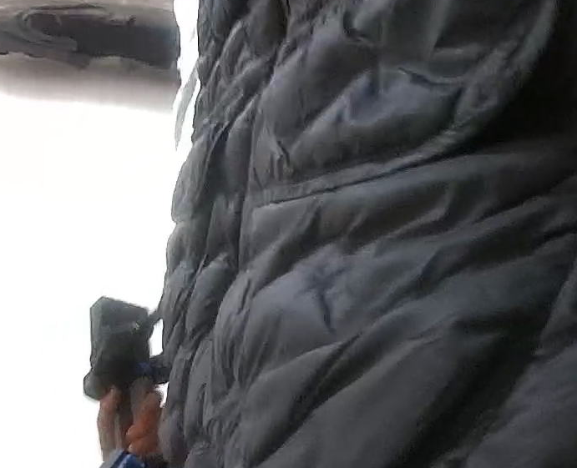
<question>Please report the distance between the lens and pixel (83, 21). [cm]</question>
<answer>207.8 cm from the camera.</answer>
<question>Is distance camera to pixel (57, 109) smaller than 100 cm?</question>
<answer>no</answer>
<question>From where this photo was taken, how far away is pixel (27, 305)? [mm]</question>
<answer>Roughly 1328 mm from the viewpoint.</answer>
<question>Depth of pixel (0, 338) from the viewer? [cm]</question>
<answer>Depth: 122.4 cm.</answer>
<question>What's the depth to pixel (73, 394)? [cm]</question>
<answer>About 119.3 cm from the camera.</answer>
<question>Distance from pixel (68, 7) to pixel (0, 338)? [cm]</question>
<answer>Around 160.4 cm, point to point.</answer>
